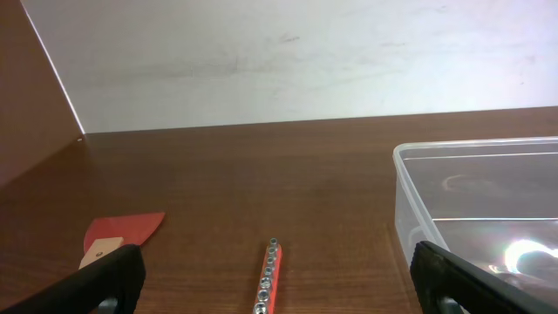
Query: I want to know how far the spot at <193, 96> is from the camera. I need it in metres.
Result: That's 0.626 m.
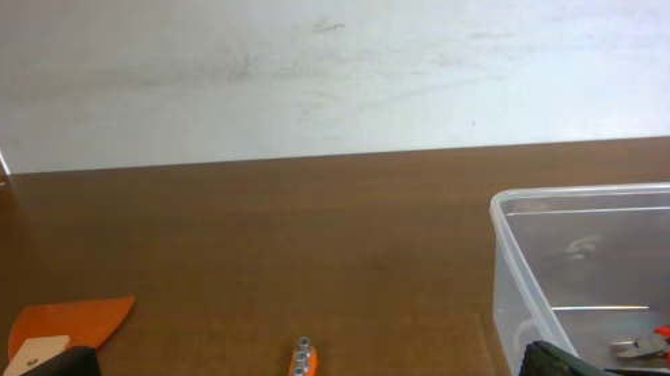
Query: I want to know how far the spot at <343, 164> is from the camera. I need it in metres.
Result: That's 0.592 m.
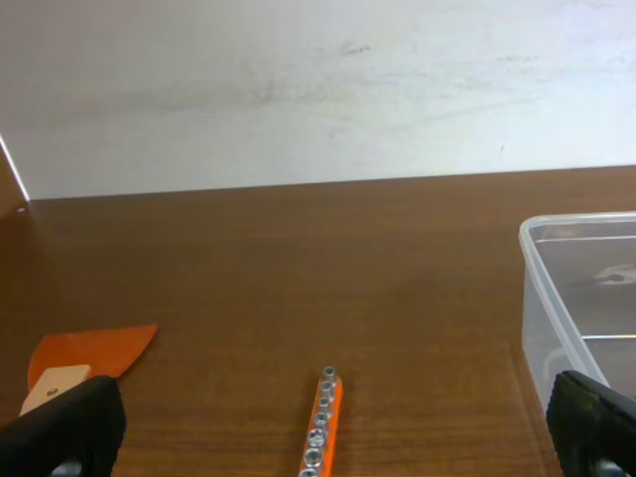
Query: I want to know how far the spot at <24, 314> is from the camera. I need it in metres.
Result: That's 0.439 m.
